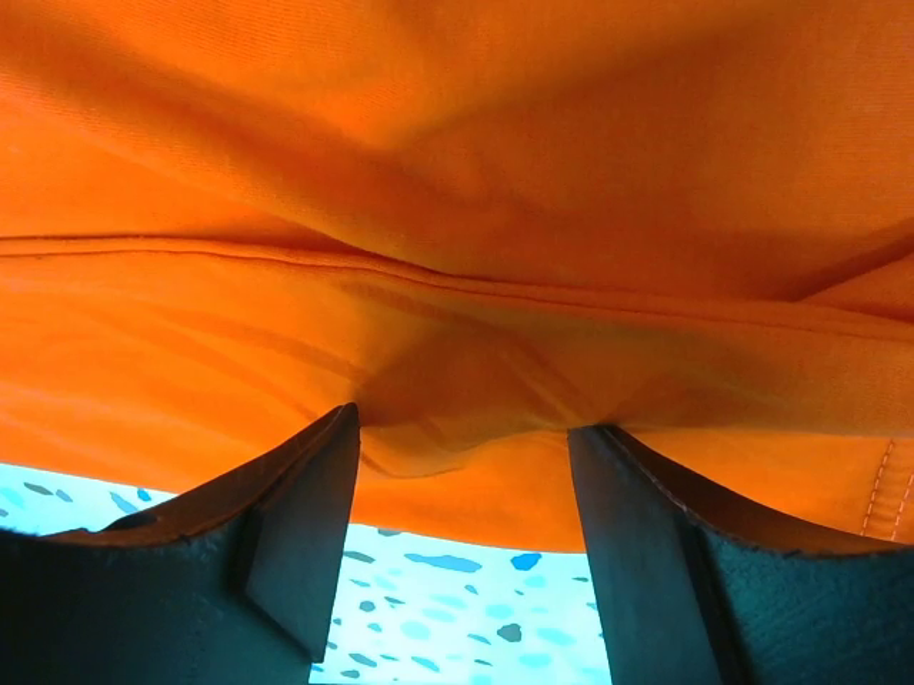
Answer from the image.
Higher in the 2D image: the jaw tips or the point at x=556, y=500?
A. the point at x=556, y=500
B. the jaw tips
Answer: B
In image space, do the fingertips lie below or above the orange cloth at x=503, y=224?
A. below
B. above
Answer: A
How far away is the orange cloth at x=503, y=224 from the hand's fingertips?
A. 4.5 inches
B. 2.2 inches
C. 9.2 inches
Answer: B
